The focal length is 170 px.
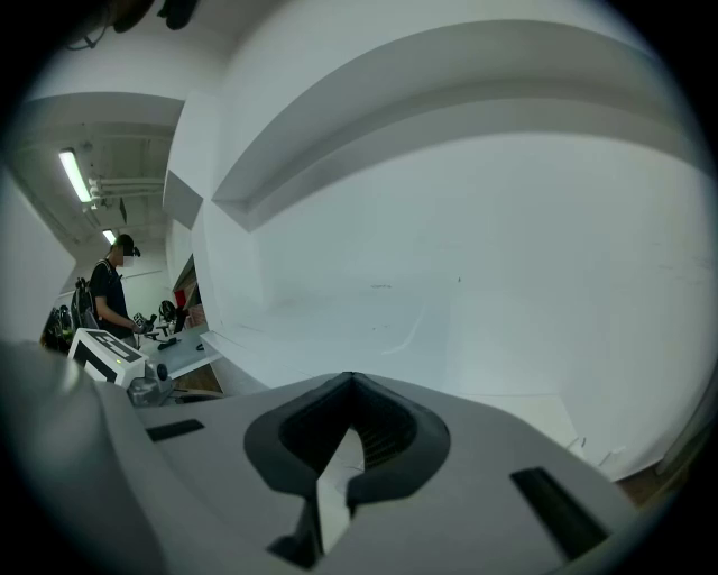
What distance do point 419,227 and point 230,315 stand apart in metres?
0.727

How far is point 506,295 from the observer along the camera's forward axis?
27.3 cm

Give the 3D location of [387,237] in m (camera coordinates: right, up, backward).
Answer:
(0.069, 0.117, -0.376)

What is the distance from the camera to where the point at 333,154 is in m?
0.393

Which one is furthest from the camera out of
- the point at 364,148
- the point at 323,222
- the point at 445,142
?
the point at 323,222

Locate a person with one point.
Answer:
[110, 293]

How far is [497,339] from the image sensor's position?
293 millimetres

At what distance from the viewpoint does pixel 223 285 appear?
1.874 feet

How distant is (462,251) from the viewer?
303 mm

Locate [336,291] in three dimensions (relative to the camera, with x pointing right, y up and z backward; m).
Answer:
(-0.061, -0.009, -0.478)

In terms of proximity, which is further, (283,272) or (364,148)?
(283,272)

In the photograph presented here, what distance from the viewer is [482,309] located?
0.991 ft

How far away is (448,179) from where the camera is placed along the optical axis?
285mm

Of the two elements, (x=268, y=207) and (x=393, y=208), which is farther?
(x=268, y=207)

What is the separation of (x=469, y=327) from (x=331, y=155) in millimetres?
555

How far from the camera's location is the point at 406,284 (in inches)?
14.78

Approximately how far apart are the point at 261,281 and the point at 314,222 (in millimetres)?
386

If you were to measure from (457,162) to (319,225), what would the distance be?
376 mm
